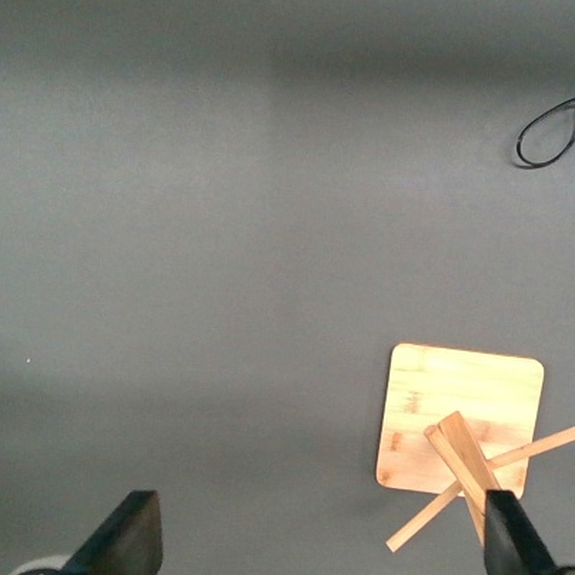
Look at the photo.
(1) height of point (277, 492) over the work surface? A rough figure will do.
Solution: Its height is 0 cm.
